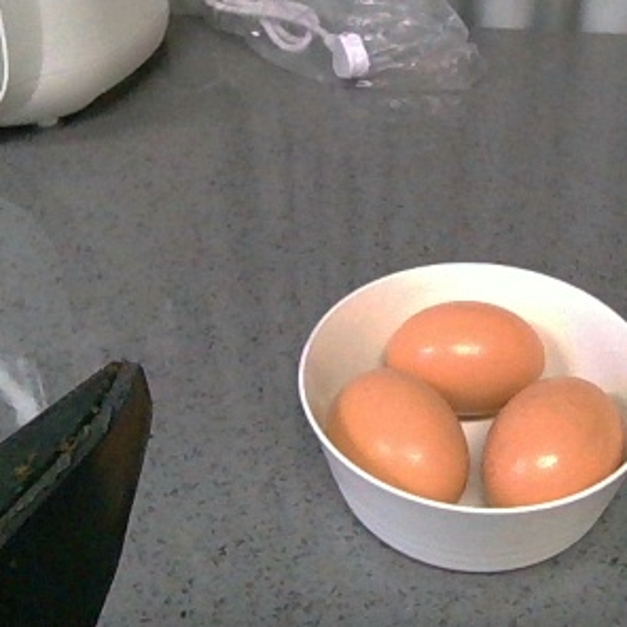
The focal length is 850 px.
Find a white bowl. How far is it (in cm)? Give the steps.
Pixel: (592, 344)
Edges: (331, 311), (607, 501)
Span in the image = sqrt((607 - 331)^2 + (501 - 311)^2) = 335 px
Actual span: about 11.3 cm
Depth = focal length * actual span / span in the image = 850 * 11.3 / 335 = 28.7 cm
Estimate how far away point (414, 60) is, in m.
0.596
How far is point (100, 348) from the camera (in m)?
0.354
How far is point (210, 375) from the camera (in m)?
0.341
